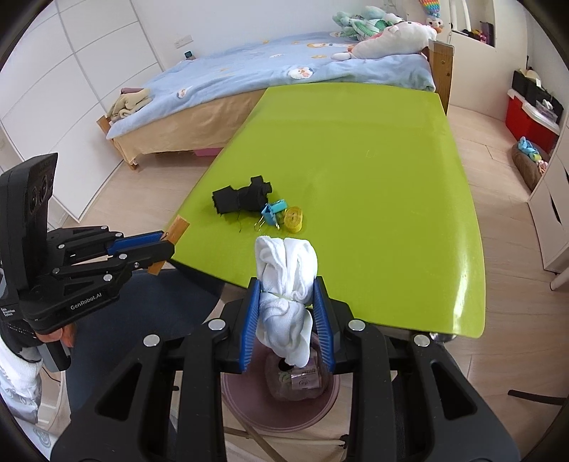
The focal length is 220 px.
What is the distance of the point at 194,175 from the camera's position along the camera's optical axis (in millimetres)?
1092

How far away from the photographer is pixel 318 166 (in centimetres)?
31.1

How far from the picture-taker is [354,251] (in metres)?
0.22

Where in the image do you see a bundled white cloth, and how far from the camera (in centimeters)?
(286, 284), 11.2 centimeters

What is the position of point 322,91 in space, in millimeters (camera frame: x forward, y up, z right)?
(476, 358, 98)

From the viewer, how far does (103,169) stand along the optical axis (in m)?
1.44

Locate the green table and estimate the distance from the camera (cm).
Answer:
(356, 160), 30.2 cm

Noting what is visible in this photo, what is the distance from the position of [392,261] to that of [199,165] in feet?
3.84

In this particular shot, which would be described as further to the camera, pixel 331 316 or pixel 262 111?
pixel 262 111

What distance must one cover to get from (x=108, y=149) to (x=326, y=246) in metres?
2.21

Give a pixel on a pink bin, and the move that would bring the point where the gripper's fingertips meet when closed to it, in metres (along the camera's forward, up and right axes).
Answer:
(281,405), offset (0.260, -0.372, -0.008)

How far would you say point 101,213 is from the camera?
1218mm

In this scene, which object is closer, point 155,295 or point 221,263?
point 221,263

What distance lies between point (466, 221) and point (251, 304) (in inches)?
10.94

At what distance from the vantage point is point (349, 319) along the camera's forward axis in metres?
0.08

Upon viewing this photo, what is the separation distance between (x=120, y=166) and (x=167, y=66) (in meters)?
1.23

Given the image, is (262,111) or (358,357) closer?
(358,357)

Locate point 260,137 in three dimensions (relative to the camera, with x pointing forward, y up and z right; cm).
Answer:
(39.6, 17.9, -4.7)

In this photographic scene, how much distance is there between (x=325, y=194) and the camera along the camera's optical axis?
27.8 centimetres

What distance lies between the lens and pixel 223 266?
0.821ft
